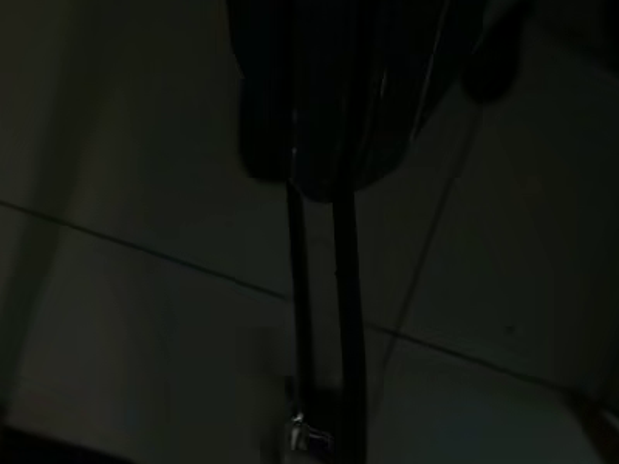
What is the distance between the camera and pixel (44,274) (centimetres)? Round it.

63cm

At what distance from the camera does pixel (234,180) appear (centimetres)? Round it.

64cm

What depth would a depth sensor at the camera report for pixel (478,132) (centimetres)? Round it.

66cm

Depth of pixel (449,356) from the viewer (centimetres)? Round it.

67cm

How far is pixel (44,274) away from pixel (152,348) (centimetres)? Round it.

13cm

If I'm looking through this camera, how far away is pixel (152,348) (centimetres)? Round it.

64cm

